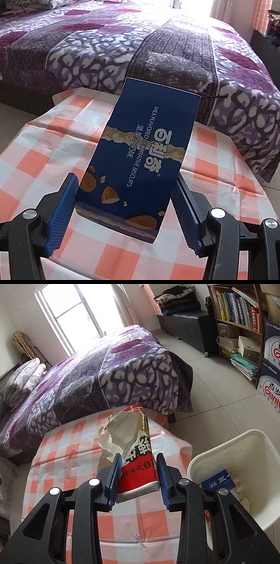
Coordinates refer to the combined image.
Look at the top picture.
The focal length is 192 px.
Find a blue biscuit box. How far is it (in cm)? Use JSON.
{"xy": [143, 160], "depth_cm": 10.8}
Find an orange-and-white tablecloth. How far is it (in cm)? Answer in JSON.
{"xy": [29, 172], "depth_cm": 33.9}
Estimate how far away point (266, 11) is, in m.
1.234
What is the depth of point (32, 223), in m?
0.068
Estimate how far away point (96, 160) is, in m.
0.112
